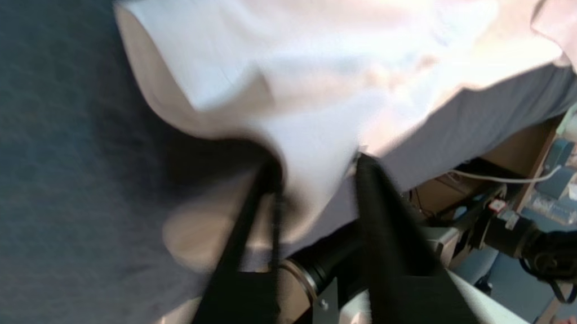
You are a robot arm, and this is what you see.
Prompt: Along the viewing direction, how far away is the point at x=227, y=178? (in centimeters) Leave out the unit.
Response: 18.0

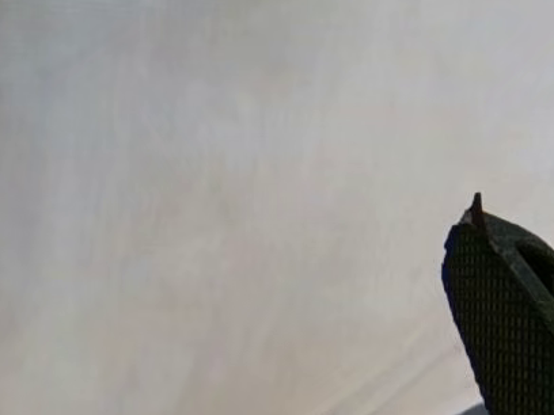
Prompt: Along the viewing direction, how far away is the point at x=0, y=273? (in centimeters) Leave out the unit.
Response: 10.9

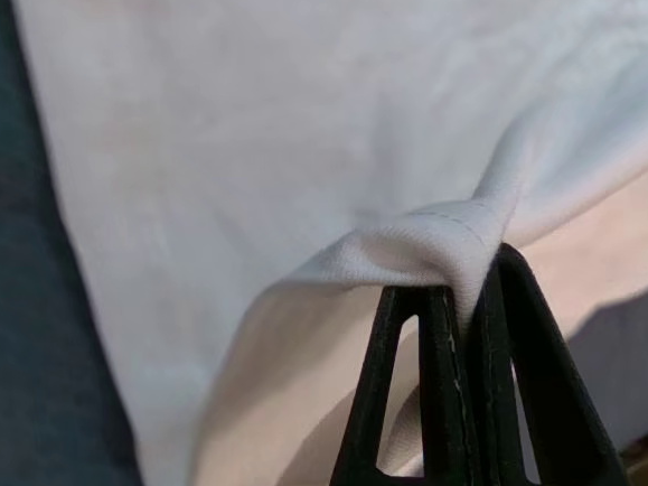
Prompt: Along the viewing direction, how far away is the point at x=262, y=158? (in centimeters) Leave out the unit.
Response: 22.0

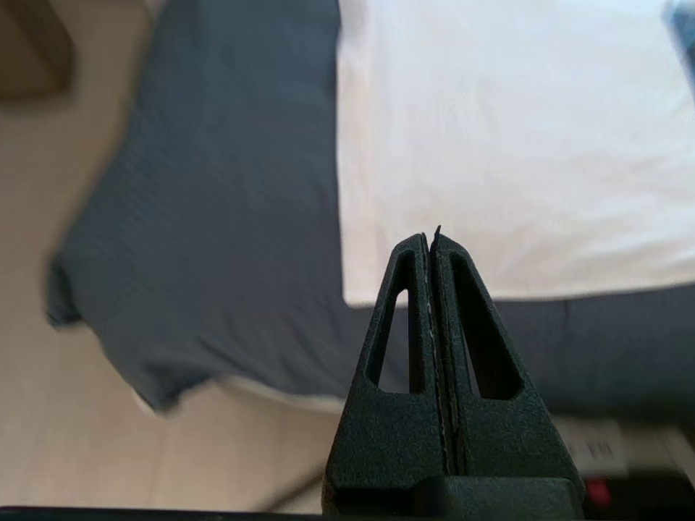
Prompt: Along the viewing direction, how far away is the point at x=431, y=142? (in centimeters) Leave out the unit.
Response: 38.8

